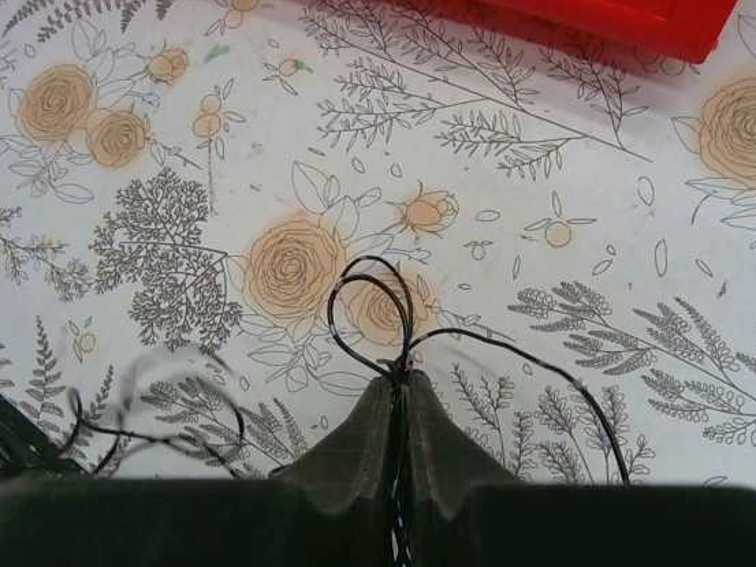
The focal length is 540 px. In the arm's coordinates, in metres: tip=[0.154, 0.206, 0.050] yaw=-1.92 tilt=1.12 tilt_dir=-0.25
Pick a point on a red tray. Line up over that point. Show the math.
Red tray: pixel (676, 22)
Where the gripper would land: (423, 402)
Error right in the image ≈ 0.084 m
Error up in the image ≈ 0.109 m
Image right, in the arm's axes = (cos(yaw), sin(yaw)) = (cos(-1.92), sin(-1.92)) = (-0.342, -0.940)
Image up, in the arm's axes = (-sin(yaw), cos(yaw)) = (0.940, -0.342)
Move = error right × image right + error up × image up = 0.084 × (-0.342, -0.940) + 0.109 × (0.940, -0.342) = (0.074, -0.116) m
Target = tip + move = (0.154, 0.206) + (0.074, -0.116) = (0.228, 0.090) m
Length of the move = √(0.074² + (-0.116)²) = 0.138 m
Lined up already (within 0.02 m)? 0.138 ≥ 0.02, so no
